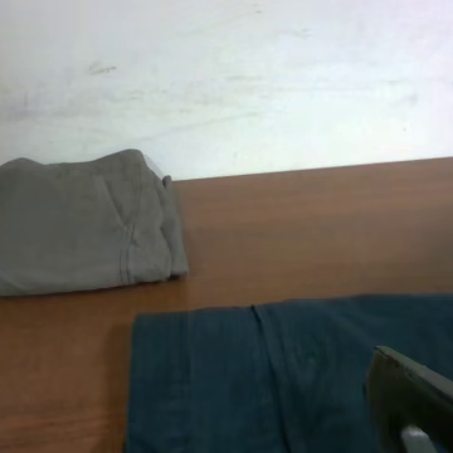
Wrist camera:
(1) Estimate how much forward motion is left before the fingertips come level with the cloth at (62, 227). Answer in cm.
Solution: 34.3cm
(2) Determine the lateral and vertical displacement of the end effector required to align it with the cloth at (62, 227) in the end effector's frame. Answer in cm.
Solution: left: 12.2cm and down: 13.0cm
